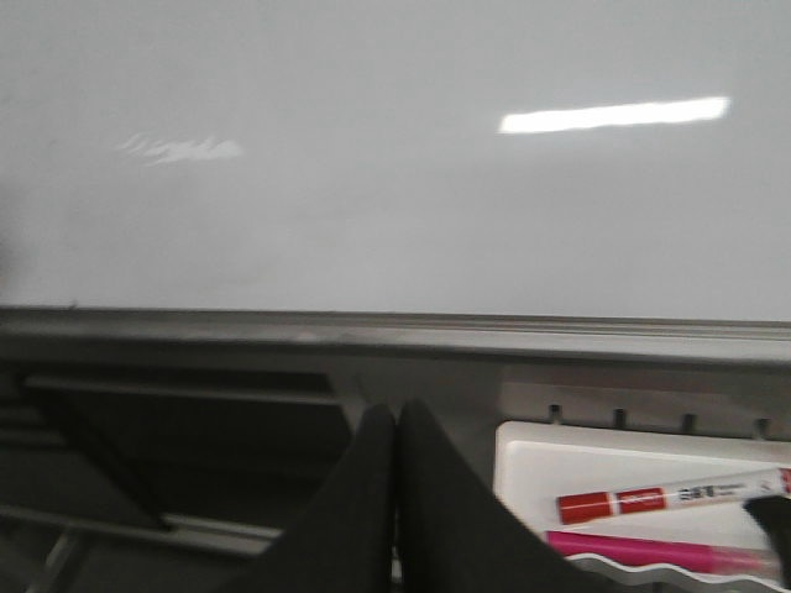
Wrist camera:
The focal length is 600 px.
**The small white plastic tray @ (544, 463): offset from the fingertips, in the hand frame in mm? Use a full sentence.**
Reaching the small white plastic tray @ (544, 463) means the fingers travel 101 mm to the right, 189 mm down and 243 mm forward.

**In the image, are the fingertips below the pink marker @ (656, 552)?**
No.

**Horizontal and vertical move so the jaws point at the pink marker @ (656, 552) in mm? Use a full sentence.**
The end effector points straight at the pink marker @ (656, 552) after shifting 152 mm to the right and 202 mm down.

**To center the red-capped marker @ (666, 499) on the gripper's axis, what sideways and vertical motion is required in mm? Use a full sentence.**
You point straight at the red-capped marker @ (666, 499) after moving 167 mm to the right and 187 mm down.

